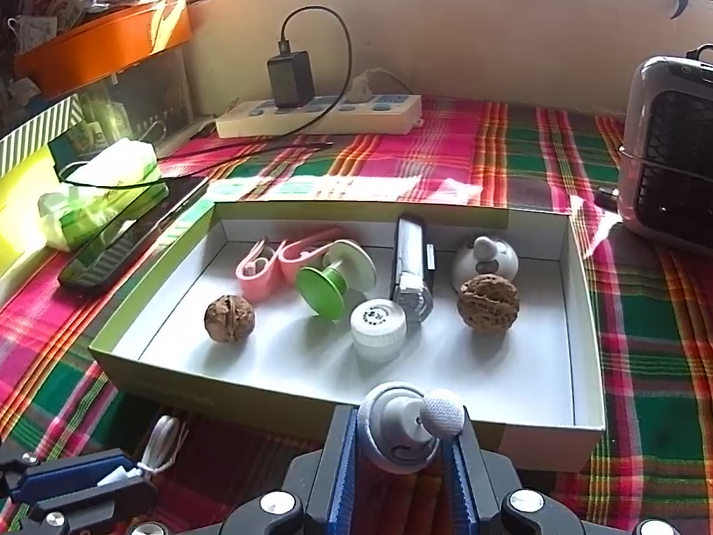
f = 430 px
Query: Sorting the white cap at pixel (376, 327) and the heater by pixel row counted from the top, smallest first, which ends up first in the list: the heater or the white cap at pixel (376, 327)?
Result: the heater
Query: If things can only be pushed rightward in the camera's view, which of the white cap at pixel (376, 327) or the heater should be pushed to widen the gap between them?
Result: the heater
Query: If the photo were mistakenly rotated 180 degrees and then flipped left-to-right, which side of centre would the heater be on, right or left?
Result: right
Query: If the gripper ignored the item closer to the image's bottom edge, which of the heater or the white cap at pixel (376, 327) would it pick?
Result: the heater
